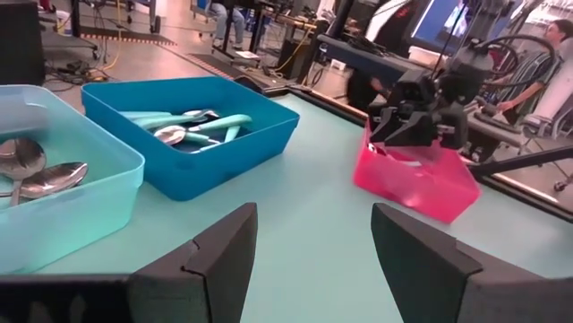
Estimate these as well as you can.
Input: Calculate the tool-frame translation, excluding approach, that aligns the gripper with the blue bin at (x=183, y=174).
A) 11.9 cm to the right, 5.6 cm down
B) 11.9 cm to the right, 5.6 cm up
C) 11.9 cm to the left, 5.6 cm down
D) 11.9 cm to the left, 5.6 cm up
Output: C
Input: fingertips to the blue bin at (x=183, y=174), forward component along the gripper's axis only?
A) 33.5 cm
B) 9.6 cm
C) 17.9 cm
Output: C
